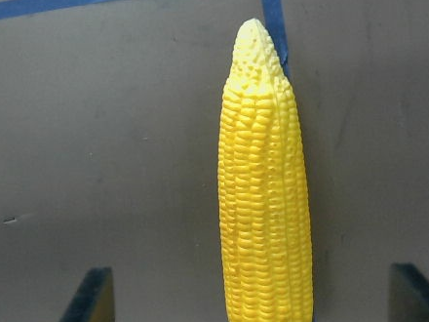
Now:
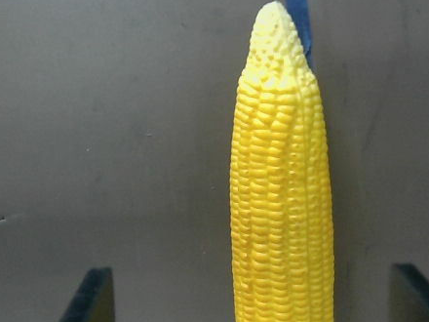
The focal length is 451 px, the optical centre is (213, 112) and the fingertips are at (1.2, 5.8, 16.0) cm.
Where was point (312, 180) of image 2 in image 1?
[289, 174]
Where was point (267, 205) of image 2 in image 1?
[250, 197]
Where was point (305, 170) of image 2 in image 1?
[282, 165]
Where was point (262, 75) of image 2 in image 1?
[243, 83]
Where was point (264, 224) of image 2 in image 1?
[248, 214]
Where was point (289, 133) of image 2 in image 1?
[267, 133]
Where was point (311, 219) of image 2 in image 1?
[289, 208]
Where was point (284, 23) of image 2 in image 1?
[261, 38]
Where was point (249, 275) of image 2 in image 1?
[235, 260]
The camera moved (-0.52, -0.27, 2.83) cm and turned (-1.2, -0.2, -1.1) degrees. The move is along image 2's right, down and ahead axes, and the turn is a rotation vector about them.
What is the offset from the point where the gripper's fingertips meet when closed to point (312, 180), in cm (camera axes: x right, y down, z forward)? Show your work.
In image 1: (289, 174)
Lens distortion: small
With the camera's turn undone = (289, 174) rotated by (1.2, 0.2, 1.1) degrees = (289, 166)
Shift in x = 289 - 312 = -23 px
Pixels from centre = 289 - 213 = 76 px
Depth = (focal length * move right - pixels from centre * move ahead) / shift = (451 * (-0.52) - 76 * 2.83) / (-23) = (-234.52 - 215.08) / (-23) = -449.6 / (-23) = 19.5 cm
Right of the camera = (x - centre x) * depth / focal length = (312 - 213) * 19.5 / 451 = 4.3 cm
Down from the camera = (y - centre y) * depth / focal length = (180 - 112) * 19.5 / 451 = 2.9 cm
Offset = (right, down, depth) - fingertips = (4.3, 2.9, 19.5) - (1.2, 5.8, 16.0) = (3.1, -2.9, 3.5) cm
Would closing now pinch that exact spot? no
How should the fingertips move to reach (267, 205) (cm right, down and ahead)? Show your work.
In image 1: (250, 197)
Lens distortion: small
With the camera's turn undone = (250, 197) rotated by (1.2, 0.2, 1.1) degrees = (250, 188)
Shift in x = 250 - 267 = -17 px
Pixels from centre = 250 - 213 = 37 px
Depth = (focal length * move right - pixels from centre * move ahead) / shift = (451 * (-0.52) - 37 * 2.83) / (-17) = (-234.52 - 104.71) / (-17) = -339.23 / (-17) = 20.0 cm
Right of the camera = (x - centre x) * depth / focal length = (267 - 213) * 20.0 / 451 = 2.4 cm
Down from the camera = (y - centre y) * depth / focal length = (205 - 112) * 20.0 / 451 = 4.1 cm
Offset = (right, down, depth) - fingertips = (2.4, 4.1, 20.0) - (1.2, 5.8, 16.0) = (1.2, -1.7, 4.0) cm
Would closing now pinch that exact spot? no
